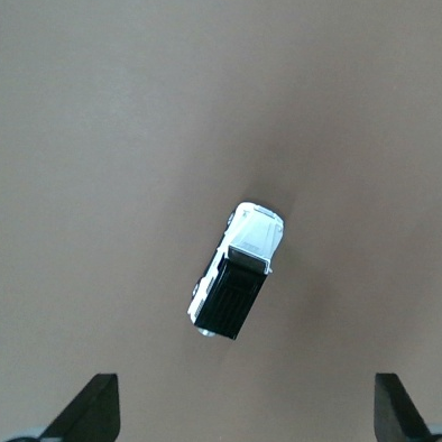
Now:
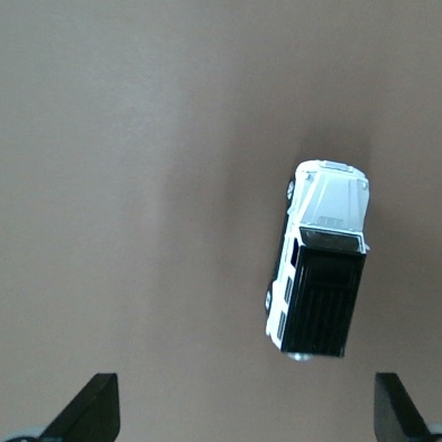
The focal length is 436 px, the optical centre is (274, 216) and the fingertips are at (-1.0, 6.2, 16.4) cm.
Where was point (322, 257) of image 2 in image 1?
[238, 269]
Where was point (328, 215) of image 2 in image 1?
[250, 243]
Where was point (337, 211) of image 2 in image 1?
[257, 241]
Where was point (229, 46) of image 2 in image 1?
[214, 111]
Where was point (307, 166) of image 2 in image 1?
[246, 206]
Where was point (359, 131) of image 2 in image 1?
[289, 190]
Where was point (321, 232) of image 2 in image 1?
[242, 253]
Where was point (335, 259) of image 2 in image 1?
[247, 273]
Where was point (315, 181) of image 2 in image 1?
[248, 218]
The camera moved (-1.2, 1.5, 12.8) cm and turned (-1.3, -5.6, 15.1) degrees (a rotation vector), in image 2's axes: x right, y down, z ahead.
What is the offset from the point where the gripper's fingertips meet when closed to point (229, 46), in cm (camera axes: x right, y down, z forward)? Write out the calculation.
In image 1: (214, 111)
Lens distortion: small
Corrected for the turn = (214, 111) rotated by (1.3, 5.6, -15.1) degrees = (230, 115)
Disparity in y = 115 - 46 = 69 px
Pixels from centre = 115 - 216 = -101 px
Depth = (focal length * move down - pixels from centre * move ahead) / disparity = (436 * 1.5 - (-101) * 12.8) / 69 = (654 - (-1292.8)) / 69 = 1946.8 / 69 = 28.2 cm
Right of the camera = (x - centre x) * depth / focal length = (229 - 274) * 28.2 / 436 = -2.9 cm
Down from the camera = (y - centre y) * depth / focal length = (46 - 216) * 28.2 / 436 = -11.0 cm
Offset = (right, down, depth) - fingertips = (-2.9, -11.0, 28.2) - (-1.0, 6.2, 16.4) = (-1.9, -17.2, 11.8) cm
Is that point where the fingertips would close? no
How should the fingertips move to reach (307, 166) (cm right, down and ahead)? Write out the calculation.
In image 1: (246, 206)
Lens distortion: small
Corrected for the turn = (246, 206) rotated by (1.3, 5.6, -15.1) degrees = (285, 198)
Disparity in y = 198 - 166 = 32 px
Pixels from centre = 198 - 216 = -18 px
Depth = (focal length * move down - pixels from centre * move ahead) / disparity = (436 * 1.5 - (-18) * 12.8) / 32 = (654 - (-230.4)) / 32 = 884.4 / 32 = 27.6 cm
Right of the camera = (x - centre x) * depth / focal length = (307 - 274) * 27.6 / 436 = 2.1 cm
Down from the camera = (y - centre y) * depth / focal length = (166 - 216) * 27.6 / 436 = -3.2 cm
Offset = (right, down, depth) - fingertips = (2.1, -3.2, 27.6) - (-1.0, 6.2, 16.4) = (3.1, -9.4, 11.2) cm
Is that point where the fingertips would close? no
